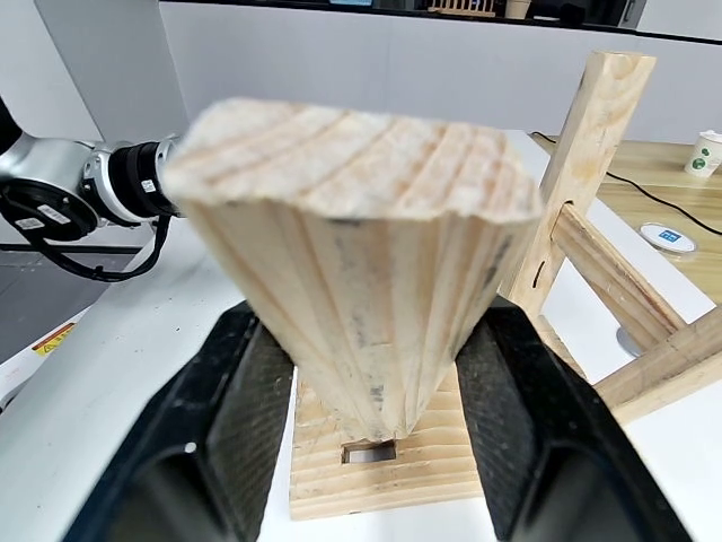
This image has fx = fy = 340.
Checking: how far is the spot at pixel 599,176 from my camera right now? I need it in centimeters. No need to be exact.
Around 24 centimeters

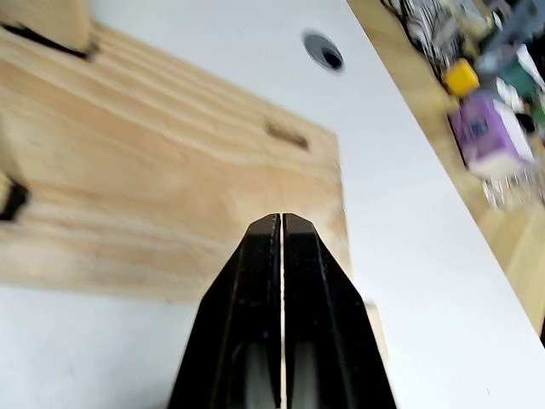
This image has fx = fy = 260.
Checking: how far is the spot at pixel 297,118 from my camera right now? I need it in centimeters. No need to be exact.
Around 24 centimeters

